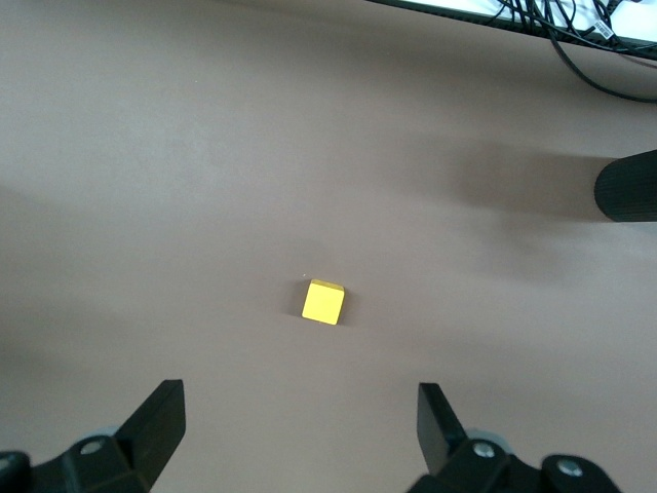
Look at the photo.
From the end effector fingertips to the block located at (323,303) it is 0.383 metres.
